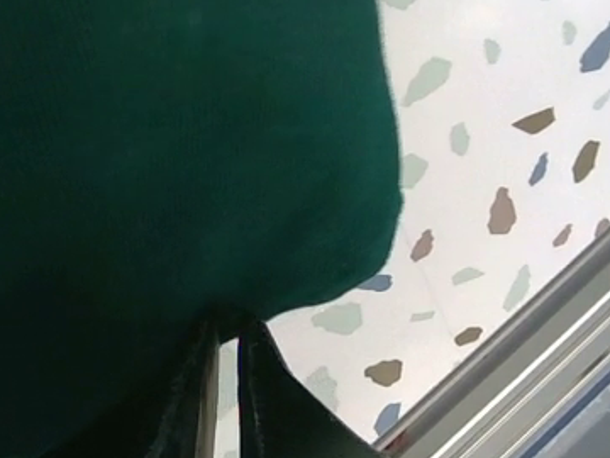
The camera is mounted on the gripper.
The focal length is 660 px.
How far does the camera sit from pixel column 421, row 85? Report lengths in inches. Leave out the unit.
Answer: 7.0
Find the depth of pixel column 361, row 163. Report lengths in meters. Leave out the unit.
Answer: 0.154
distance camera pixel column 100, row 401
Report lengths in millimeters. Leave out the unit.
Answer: 144
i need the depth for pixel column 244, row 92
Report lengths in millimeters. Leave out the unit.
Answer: 130
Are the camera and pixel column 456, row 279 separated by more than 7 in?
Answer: Yes
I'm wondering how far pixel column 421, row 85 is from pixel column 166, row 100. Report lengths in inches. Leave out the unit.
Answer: 3.1
